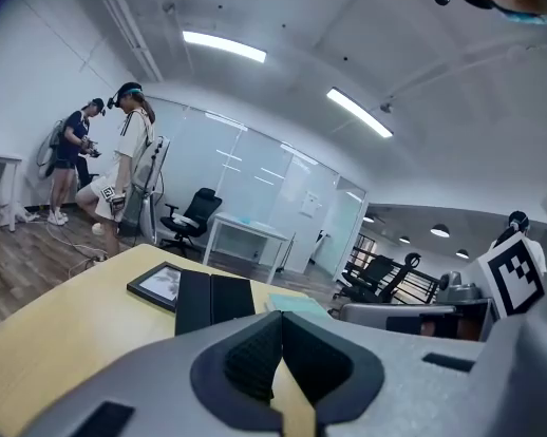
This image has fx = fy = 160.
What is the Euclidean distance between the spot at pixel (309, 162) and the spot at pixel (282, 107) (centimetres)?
around 127.2 cm
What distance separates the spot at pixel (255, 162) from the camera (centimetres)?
around 288.9 cm
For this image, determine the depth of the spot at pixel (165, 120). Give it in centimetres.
around 241.4 cm
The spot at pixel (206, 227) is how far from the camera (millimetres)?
around 2214 mm
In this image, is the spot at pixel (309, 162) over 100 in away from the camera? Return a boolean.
true
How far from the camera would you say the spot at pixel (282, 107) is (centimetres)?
around 295.6 cm
